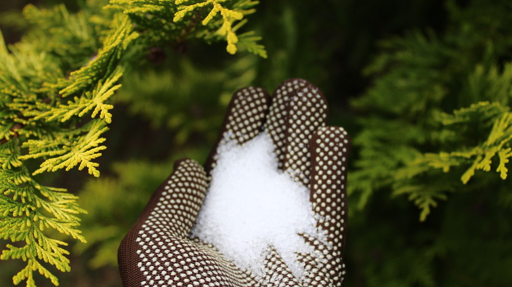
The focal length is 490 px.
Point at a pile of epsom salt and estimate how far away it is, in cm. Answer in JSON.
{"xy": [255, 208], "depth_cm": 26.4}
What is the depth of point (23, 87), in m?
0.27
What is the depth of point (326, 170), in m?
0.25
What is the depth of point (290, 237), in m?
0.25
